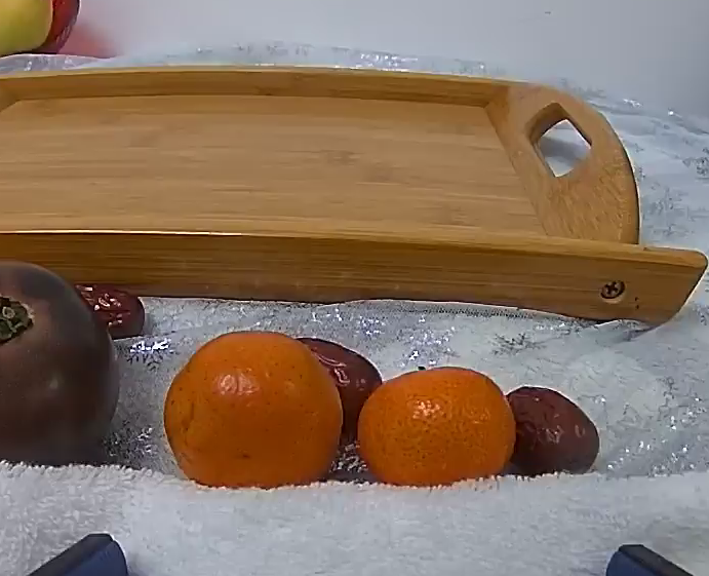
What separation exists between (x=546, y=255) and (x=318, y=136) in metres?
0.183

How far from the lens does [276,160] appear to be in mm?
348

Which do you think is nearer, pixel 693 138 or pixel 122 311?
pixel 122 311

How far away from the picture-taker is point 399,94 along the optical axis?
45.9cm

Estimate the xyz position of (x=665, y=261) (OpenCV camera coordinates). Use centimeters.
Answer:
(10.0, -1.0, 23.2)

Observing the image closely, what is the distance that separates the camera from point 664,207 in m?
0.350

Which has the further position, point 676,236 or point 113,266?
point 676,236

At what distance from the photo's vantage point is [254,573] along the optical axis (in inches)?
5.63

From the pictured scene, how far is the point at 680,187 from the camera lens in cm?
39.1

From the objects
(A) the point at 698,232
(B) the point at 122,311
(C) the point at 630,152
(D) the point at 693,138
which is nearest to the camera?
(B) the point at 122,311

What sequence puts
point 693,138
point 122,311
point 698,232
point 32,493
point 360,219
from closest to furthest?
point 32,493 < point 122,311 < point 360,219 < point 698,232 < point 693,138

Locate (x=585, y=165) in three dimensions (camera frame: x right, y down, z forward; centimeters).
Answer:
(9.4, -5.1, 30.2)

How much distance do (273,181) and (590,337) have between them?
0.511ft

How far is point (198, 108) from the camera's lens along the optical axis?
0.429 meters

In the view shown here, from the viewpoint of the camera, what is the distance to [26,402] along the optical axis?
0.160 metres

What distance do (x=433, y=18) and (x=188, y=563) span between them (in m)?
0.716

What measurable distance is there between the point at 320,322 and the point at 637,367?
0.099 metres

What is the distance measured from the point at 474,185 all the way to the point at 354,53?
0.342 metres

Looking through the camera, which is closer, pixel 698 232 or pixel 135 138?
pixel 698 232

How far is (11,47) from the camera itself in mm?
607

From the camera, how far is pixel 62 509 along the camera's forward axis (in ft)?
0.487

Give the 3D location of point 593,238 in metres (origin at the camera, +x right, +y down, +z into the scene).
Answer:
(0.083, -0.018, 0.259)

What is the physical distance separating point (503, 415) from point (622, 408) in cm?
5.8
